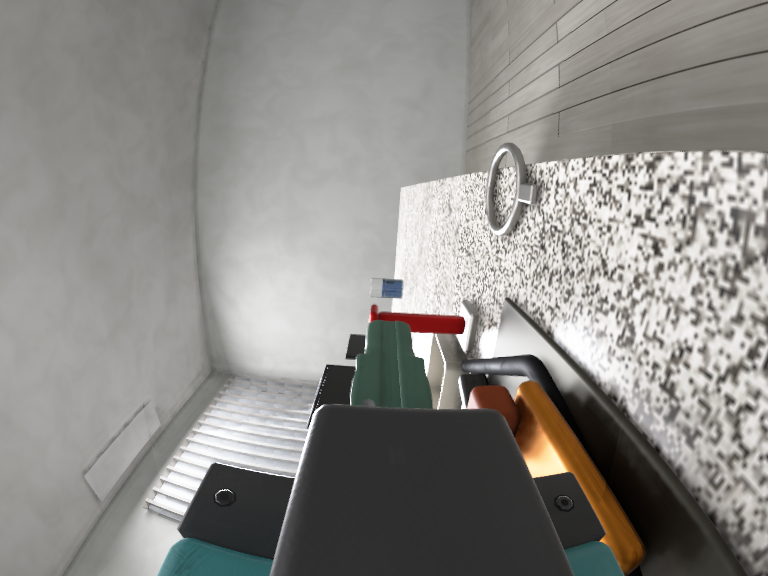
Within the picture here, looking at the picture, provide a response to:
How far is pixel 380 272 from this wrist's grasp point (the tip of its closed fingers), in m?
3.45

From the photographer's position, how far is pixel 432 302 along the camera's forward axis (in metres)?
0.58

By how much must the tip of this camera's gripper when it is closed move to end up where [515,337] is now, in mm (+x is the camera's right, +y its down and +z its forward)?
(87, 9, 37)

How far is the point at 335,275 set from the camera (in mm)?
3621

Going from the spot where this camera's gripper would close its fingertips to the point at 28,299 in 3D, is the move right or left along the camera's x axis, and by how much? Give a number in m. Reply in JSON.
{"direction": "left", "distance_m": 2.352}

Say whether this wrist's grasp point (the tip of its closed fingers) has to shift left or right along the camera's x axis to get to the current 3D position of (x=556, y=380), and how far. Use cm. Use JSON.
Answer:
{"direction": "right", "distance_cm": 8.8}

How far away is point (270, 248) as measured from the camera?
3524 mm

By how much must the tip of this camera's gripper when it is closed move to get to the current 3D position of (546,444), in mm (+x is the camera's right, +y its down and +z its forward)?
(65, 40, -57)

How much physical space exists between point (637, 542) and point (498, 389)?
107mm

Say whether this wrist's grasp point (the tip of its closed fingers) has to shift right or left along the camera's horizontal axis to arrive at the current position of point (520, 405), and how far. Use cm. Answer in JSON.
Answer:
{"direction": "right", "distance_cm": 6.5}

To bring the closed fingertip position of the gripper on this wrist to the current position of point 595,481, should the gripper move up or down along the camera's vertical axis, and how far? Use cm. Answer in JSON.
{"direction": "down", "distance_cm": 4.3}

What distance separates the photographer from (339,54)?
2861mm

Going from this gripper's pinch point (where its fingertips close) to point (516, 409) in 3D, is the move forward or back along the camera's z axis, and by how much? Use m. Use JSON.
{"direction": "back", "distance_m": 0.028}

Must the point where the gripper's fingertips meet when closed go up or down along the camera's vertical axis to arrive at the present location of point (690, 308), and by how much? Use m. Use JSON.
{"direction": "up", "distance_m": 0.018}

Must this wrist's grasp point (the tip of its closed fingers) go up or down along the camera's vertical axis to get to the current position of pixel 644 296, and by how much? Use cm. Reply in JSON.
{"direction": "up", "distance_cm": 2.2}

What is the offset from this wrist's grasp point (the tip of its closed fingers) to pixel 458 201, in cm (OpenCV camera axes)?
(9.8, -14.1, 24.5)

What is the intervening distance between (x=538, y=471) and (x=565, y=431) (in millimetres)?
22

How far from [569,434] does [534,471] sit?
25mm

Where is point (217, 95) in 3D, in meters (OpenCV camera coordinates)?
(-1.977, -2.285, 2.956)

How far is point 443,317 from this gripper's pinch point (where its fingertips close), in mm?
163
